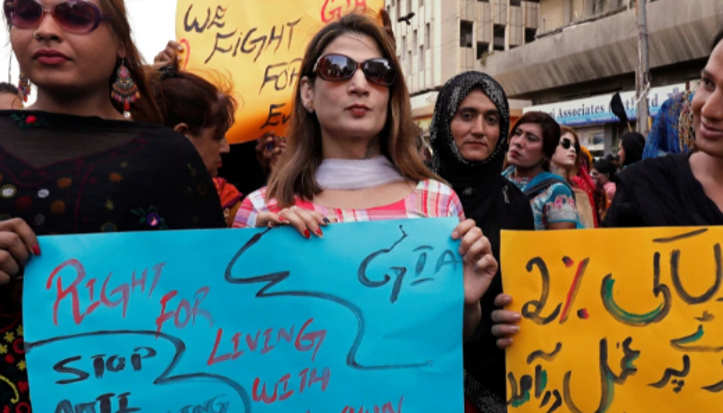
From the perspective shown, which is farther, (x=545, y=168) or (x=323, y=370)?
(x=545, y=168)

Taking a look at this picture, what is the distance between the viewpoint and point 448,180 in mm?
2856

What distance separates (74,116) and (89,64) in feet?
0.42

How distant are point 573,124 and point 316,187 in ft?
80.1

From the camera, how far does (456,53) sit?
37.8m

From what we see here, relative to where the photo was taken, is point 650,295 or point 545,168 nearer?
point 650,295

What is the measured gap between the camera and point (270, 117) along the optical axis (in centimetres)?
369

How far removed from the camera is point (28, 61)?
63.8 inches

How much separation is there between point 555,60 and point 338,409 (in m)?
27.5

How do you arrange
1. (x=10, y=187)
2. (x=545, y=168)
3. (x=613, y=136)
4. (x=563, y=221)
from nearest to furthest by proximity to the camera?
1. (x=10, y=187)
2. (x=563, y=221)
3. (x=545, y=168)
4. (x=613, y=136)

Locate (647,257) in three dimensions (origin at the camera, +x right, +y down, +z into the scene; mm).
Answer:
(696, 125, 1732)

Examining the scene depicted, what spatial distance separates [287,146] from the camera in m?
2.16

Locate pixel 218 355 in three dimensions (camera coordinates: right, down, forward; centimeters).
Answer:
(-33, 35, 165)

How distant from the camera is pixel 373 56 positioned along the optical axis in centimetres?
201

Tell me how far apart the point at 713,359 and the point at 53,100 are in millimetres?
1705

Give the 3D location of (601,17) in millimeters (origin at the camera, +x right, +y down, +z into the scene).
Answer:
(8527, -6730, 25004)

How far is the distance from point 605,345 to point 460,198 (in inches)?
44.5

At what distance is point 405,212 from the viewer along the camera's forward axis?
6.28 feet

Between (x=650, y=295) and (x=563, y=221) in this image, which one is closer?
(x=650, y=295)

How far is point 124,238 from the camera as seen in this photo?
5.16ft

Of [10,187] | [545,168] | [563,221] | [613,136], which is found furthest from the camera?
[613,136]

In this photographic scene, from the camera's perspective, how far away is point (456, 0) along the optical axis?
3773 cm

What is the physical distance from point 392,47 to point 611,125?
2258 cm
